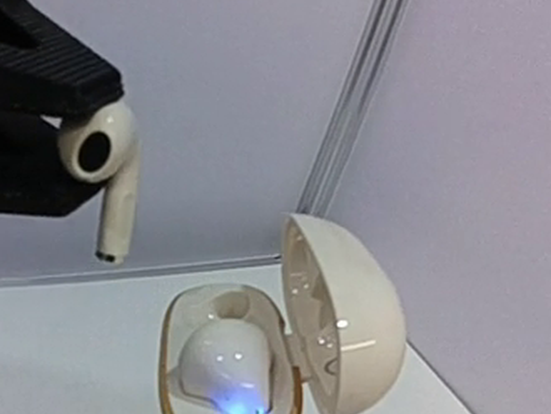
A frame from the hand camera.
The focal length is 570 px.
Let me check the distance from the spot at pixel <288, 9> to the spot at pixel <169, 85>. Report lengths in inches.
approx. 6.8 inches
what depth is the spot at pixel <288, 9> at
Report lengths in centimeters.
approx. 66.0 centimeters
